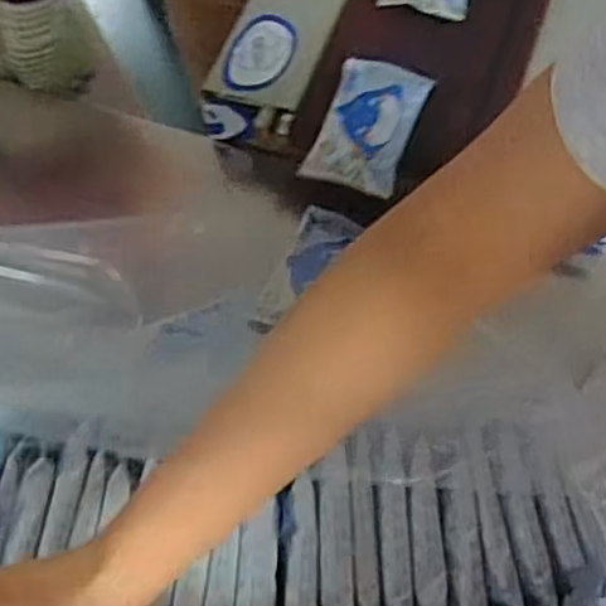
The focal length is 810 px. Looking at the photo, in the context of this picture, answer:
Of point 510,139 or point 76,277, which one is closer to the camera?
point 510,139

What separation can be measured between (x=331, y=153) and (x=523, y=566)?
1.387ft

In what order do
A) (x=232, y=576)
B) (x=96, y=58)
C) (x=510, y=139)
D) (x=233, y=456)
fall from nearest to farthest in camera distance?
(x=510, y=139)
(x=233, y=456)
(x=232, y=576)
(x=96, y=58)

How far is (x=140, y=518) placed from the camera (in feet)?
1.256

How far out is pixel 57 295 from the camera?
1.597 feet

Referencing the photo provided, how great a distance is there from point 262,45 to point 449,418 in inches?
20.47

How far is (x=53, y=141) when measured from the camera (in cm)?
113.2

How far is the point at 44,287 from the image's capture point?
481 millimetres

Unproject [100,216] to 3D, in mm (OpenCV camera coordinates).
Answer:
(-321, -137, 1312)

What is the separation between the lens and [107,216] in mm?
1328

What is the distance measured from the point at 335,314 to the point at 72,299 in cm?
18.8

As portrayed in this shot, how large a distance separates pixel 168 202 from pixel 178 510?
108.1 cm

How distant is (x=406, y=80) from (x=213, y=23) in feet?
3.081

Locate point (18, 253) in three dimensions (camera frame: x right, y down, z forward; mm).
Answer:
(-163, -28, 474)

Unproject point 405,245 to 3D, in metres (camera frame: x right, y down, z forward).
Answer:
(0.048, -0.027, 0.373)

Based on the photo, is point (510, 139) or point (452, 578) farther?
point (452, 578)

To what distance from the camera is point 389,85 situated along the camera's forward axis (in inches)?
31.10

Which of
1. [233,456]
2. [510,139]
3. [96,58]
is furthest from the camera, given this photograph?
[96,58]

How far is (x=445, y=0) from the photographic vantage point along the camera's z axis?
845 millimetres

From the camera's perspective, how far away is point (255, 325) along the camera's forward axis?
30.76 inches

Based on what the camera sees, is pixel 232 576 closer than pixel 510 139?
No

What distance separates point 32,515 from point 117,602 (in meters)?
0.148

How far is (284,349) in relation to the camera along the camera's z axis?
0.386 meters
